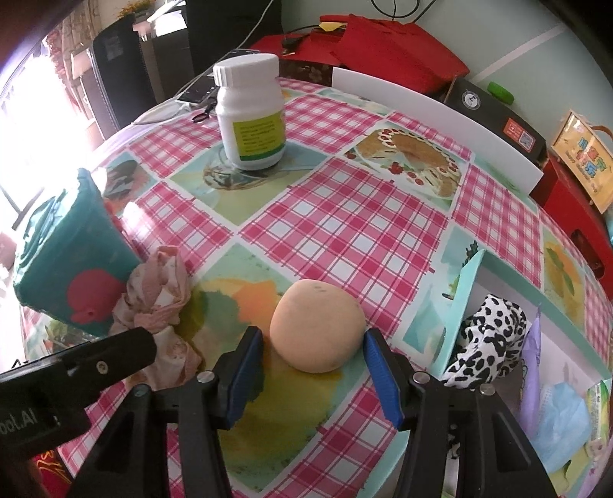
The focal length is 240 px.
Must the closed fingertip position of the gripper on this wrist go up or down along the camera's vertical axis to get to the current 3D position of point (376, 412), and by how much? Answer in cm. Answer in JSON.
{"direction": "down", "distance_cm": 4.1}

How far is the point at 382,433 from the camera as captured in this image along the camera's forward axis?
3.99 inches

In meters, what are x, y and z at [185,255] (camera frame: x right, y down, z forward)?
(-0.089, -0.010, 0.151)

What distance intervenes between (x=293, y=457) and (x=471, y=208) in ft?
0.811

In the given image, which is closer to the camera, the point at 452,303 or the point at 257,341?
the point at 257,341

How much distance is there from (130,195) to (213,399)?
22.8 cm

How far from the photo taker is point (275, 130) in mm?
170

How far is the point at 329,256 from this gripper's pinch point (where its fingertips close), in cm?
5.3

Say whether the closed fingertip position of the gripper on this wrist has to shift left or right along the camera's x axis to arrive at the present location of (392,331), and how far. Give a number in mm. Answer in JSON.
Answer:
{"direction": "right", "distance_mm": 48}

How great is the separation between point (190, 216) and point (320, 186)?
11.0cm

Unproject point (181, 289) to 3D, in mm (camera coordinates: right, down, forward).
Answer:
(-77, 12, 125)

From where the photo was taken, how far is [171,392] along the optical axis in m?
0.069

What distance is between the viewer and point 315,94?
28.5 centimetres

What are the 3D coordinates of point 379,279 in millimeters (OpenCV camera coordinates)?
(44, 6, 147)

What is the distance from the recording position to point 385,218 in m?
0.173

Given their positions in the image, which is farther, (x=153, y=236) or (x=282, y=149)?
(x=282, y=149)

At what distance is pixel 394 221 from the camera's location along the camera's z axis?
0.173 metres

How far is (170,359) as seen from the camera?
4.03 inches

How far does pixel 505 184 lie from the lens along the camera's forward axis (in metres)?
0.214

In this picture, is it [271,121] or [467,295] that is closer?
[467,295]

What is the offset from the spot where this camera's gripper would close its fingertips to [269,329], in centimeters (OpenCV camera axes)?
(-2.4, -0.3, 0.0)

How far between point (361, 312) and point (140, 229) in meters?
0.189

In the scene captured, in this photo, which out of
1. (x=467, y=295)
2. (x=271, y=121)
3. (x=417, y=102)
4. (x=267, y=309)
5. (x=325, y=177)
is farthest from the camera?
(x=417, y=102)

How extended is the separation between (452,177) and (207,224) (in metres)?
0.245

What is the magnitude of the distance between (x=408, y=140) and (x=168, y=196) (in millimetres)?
268

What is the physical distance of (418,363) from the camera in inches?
4.77

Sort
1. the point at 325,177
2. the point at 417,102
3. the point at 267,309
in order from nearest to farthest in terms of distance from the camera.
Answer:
1. the point at 267,309
2. the point at 325,177
3. the point at 417,102
